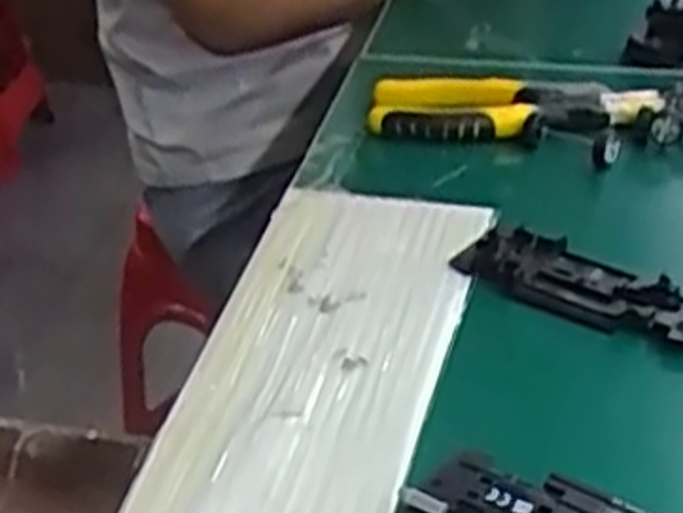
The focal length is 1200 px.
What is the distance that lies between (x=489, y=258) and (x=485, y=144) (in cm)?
15.5

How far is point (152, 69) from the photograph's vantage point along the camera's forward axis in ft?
3.429

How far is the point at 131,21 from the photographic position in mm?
1045

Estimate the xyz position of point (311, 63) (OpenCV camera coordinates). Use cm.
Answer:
(-2.6, -16.6, 106.5)

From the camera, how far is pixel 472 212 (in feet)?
1.979

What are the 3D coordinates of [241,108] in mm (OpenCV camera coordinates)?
(-82, -120, 1002)

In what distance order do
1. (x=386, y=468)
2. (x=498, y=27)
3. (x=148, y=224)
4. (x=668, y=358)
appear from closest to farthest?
(x=386, y=468), (x=668, y=358), (x=498, y=27), (x=148, y=224)

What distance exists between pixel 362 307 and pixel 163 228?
0.648m

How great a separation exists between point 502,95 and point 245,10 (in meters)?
0.299

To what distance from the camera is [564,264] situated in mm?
558

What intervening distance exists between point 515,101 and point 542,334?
0.224 m

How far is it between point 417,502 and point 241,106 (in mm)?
634

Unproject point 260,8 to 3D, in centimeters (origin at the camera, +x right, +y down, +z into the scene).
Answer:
(-6.1, -18.7, 93.7)

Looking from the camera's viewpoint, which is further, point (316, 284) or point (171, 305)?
point (171, 305)

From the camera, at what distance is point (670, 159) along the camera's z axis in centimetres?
67.4

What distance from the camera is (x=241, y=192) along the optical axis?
1.040 m

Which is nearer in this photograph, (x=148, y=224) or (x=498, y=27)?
(x=498, y=27)

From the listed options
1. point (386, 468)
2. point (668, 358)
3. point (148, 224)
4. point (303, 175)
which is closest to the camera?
point (386, 468)

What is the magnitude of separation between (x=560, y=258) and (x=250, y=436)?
0.597 feet

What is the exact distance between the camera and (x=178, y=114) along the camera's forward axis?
105.4 centimetres

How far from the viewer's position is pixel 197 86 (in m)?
1.031

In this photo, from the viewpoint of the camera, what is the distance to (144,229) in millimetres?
1237

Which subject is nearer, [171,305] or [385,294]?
[385,294]
